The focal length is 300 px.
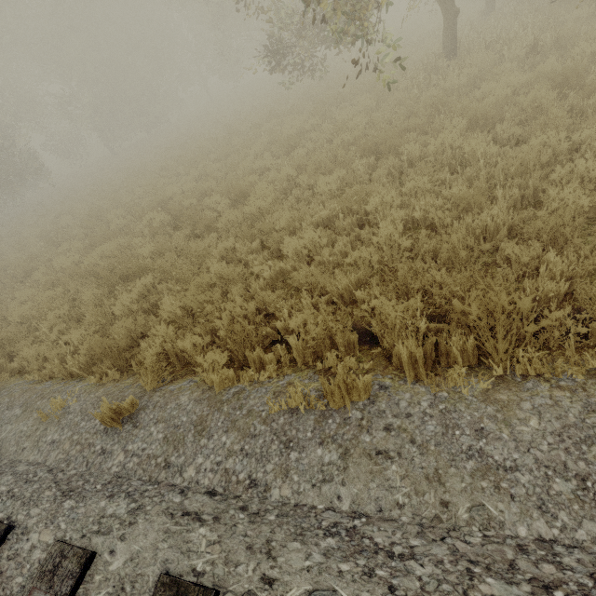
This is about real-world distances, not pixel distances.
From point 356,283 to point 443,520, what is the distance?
304cm

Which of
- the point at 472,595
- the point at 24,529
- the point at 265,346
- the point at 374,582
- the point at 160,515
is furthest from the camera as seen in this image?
the point at 265,346

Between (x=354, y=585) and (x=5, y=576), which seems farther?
(x=5, y=576)

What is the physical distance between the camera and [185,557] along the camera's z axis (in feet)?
7.11

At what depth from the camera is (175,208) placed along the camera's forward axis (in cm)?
914

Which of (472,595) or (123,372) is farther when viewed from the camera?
(123,372)

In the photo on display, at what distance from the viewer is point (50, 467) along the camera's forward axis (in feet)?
11.3

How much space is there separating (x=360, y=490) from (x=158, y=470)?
1.98m

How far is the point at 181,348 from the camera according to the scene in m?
4.56

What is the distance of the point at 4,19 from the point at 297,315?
33452mm

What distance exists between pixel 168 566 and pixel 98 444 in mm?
1900

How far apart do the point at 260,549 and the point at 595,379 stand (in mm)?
2792

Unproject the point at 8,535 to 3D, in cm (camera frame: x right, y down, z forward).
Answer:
(-275, 226, 284)

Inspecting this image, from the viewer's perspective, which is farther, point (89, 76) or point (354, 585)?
point (89, 76)

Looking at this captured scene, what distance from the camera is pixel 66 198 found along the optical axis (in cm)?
2223

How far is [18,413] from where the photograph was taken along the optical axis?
4504mm

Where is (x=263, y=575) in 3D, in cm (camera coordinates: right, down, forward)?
(-23, 179, 193)

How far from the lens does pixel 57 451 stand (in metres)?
3.62

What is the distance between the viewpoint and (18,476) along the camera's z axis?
136 inches

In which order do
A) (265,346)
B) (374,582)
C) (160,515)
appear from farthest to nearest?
(265,346), (160,515), (374,582)

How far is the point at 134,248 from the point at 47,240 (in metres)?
7.81

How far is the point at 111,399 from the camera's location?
13.0ft
